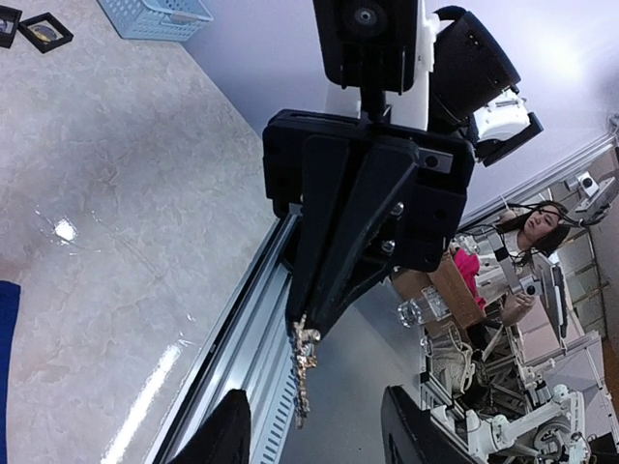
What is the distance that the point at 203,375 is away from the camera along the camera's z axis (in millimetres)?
333

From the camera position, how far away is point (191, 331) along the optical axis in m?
0.35

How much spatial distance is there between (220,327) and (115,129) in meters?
0.29

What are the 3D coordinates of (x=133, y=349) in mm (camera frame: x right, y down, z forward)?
(-169, 115, 285)

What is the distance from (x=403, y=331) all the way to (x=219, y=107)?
66.6 centimetres

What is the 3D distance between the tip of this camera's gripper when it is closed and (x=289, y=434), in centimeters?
35.1

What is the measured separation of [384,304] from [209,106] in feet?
1.90

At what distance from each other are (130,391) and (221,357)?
124 millimetres

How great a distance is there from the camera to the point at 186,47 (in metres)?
0.65

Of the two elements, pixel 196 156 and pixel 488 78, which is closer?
pixel 488 78

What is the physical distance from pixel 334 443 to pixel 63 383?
0.37 meters

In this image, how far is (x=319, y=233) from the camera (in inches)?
4.58

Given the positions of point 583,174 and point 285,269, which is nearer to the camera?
point 285,269

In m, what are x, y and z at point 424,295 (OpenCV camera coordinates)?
(0.307, 0.175, 0.865)

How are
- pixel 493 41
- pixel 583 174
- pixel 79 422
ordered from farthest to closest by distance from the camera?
pixel 583 174, pixel 79 422, pixel 493 41

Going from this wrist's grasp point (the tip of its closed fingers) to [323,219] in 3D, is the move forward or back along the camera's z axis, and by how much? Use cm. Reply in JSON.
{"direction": "forward", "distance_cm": 2.6}

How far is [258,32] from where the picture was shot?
2.062 feet

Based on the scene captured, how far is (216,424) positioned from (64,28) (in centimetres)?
55.9

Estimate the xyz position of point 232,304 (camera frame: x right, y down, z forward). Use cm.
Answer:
(-9.8, 9.6, 42.0)

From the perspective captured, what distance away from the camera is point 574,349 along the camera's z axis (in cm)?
254.6

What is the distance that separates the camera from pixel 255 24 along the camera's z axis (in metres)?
0.62

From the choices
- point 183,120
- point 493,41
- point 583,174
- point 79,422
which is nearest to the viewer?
point 493,41

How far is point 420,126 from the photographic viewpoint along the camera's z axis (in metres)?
0.15

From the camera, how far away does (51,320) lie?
230 mm

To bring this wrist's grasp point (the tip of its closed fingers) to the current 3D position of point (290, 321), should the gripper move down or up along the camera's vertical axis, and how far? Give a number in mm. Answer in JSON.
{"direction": "up", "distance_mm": 24}

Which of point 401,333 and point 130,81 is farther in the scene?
point 401,333

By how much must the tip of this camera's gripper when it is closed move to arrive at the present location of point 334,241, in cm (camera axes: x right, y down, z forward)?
(0.8, -4.9, 2.1)
